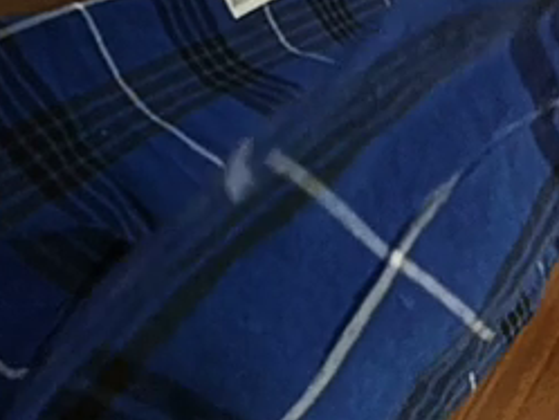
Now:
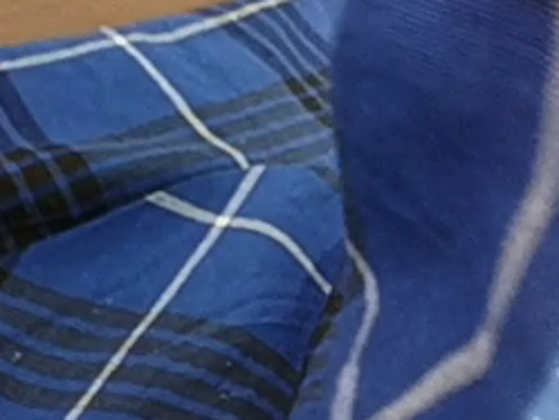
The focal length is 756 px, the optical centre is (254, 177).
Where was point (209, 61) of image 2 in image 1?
out of view
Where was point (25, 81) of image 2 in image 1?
out of view
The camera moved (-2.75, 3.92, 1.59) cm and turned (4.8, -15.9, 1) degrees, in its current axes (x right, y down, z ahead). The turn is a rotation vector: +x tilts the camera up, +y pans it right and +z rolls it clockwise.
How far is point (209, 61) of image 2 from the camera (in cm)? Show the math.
In image 1: out of view, so can't triangulate
Estimated depth ≈ 26.4 cm
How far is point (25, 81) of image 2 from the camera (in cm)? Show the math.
In image 1: out of view, so can't triangulate
Estimated depth ≈ 22.6 cm
